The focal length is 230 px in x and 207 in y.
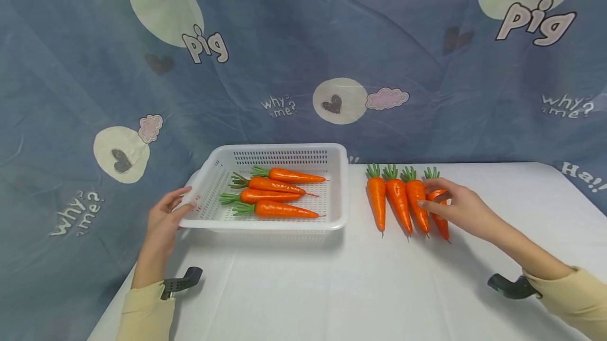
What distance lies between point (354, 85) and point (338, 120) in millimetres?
103

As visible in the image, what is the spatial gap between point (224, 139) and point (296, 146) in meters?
0.222

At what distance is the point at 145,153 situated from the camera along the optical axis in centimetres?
51.5

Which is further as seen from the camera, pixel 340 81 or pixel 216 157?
pixel 216 157

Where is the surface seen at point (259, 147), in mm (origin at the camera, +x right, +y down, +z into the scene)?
(-141, -69, 619)

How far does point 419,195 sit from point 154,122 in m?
0.644

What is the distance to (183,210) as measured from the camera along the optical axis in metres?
0.444

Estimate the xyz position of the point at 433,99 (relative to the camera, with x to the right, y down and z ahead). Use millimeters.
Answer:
(274, -176, 517)

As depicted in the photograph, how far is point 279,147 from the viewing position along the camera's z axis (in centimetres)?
61.9

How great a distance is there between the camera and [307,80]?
0.496 metres

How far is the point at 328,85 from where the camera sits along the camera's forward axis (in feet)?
1.627

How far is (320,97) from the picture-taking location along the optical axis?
525 mm

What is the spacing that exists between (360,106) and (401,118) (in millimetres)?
109

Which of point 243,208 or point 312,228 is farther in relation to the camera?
point 243,208

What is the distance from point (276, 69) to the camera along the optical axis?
1.595 ft

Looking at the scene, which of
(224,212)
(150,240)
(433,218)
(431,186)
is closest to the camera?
(150,240)

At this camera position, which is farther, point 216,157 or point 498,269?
point 216,157

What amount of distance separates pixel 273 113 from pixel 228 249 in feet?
1.216

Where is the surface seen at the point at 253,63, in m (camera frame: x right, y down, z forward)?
(-0.122, -0.252, 0.487)

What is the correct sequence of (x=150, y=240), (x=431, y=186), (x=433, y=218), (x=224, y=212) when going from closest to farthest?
(x=150, y=240)
(x=431, y=186)
(x=433, y=218)
(x=224, y=212)

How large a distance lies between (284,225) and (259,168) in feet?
0.672

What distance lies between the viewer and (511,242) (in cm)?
32.3

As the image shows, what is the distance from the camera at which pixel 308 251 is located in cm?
48.1
